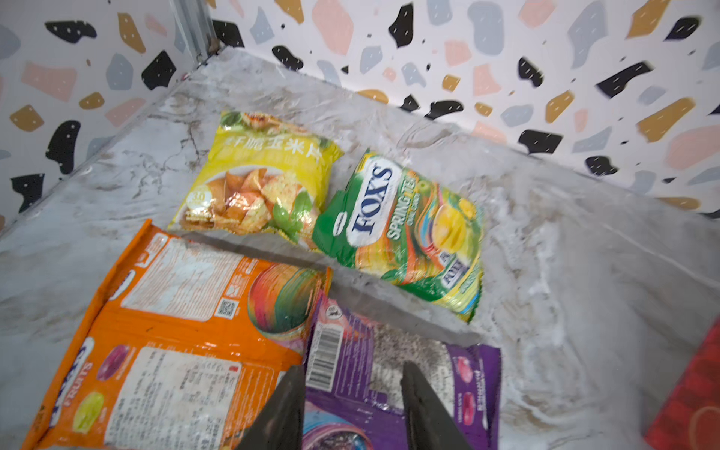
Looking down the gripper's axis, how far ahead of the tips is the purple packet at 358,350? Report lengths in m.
0.05

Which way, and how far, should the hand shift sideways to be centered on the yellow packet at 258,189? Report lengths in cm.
left 8

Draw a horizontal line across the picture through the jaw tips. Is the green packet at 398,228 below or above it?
above

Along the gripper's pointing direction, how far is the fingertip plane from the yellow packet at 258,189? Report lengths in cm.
14

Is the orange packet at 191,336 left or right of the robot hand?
left

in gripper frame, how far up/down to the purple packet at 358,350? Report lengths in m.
down 0.04

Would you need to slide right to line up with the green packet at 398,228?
yes

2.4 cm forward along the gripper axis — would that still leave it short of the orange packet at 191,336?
yes

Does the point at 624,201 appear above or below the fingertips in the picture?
above

